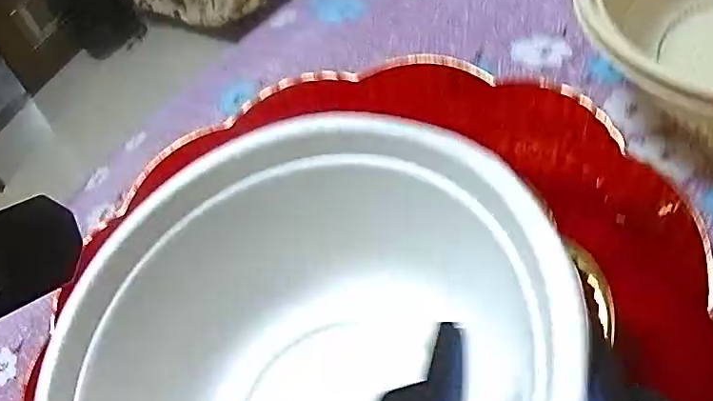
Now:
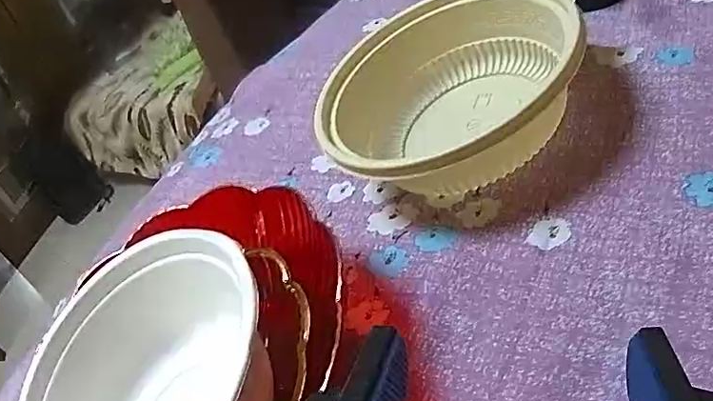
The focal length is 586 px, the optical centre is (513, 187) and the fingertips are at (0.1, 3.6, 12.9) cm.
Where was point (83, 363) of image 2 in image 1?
[160, 285]
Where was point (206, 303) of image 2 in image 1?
[384, 235]
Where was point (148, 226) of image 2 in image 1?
[286, 97]
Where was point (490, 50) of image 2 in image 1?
out of view
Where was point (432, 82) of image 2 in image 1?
out of view
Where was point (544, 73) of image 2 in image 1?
out of view
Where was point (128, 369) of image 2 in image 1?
[228, 305]
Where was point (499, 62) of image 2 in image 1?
out of view
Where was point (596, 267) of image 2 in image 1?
out of view
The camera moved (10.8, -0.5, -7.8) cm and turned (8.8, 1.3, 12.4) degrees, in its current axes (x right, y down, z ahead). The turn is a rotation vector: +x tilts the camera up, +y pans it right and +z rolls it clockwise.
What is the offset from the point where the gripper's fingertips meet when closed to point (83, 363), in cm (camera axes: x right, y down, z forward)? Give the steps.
Match in image 1: (160, 285)
Lens distortion: too large to triangulate
Depth by eye ≈ 20.6 cm
Right of the camera ≈ -19.7 cm
Down from the camera ≈ 8.0 cm
From the fingertips = (right, down, depth) - fingertips = (-19.7, 8.0, 20.6) - (0.1, 3.6, 12.9) = (-19.8, 4.4, 7.7) cm
Between the fingers? no
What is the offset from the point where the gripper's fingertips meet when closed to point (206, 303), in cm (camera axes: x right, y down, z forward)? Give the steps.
Match in image 1: (384, 235)
Lens distortion: too large to triangulate
Depth by eye ≈ 22.5 cm
Right of the camera ≈ -13.3 cm
Down from the camera ≈ 5.0 cm
From the fingertips = (right, down, depth) - fingertips = (-13.3, 5.0, 22.5) - (0.1, 3.6, 12.9) = (-13.4, 1.4, 9.6) cm
Between the fingers? no
